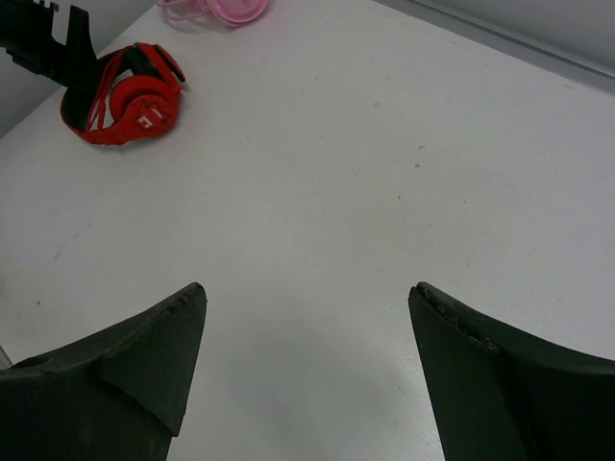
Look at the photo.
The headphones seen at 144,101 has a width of 11 cm.
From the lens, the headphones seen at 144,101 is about 48 cm away.
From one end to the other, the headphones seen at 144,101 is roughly 16 cm.
